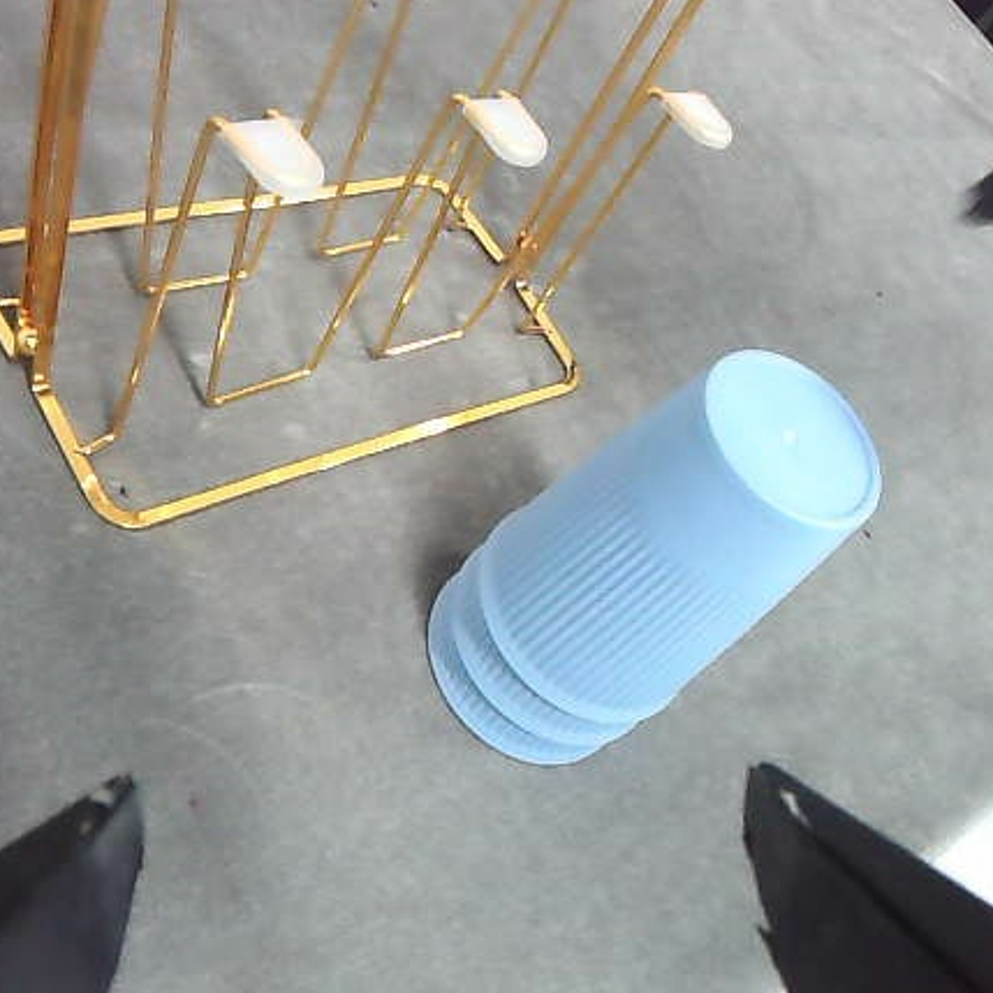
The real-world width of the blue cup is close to seven centimetres.
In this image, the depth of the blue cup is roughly thirty centimetres.
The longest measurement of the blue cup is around sixteen centimetres.
